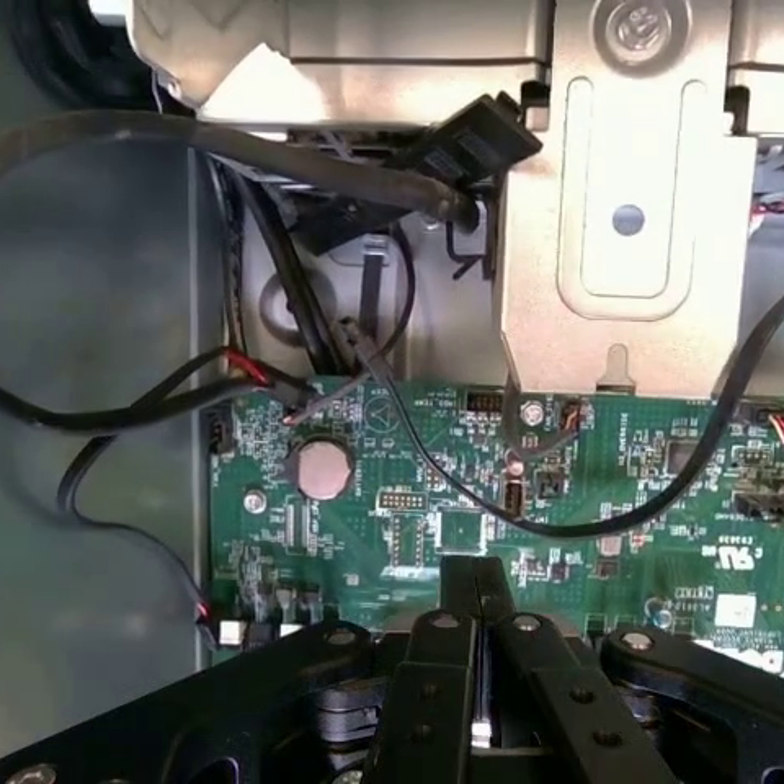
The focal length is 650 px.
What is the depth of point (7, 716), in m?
0.131
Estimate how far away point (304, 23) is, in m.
0.121
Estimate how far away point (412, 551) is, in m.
0.227
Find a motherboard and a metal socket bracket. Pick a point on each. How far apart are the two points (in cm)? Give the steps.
Motherboard: at (334, 523), depth ≈ 22.8 cm
Metal socket bracket: at (628, 216), depth ≈ 12.8 cm
Gap in the image plane ≈ 10.8 cm
Depth gap = 22.8 − 12.8 = 10.0 cm
Straight-line distance = √(gap in the image plane² + depth gap²) = √(10.8² + 10.0²) = 14.7 cm
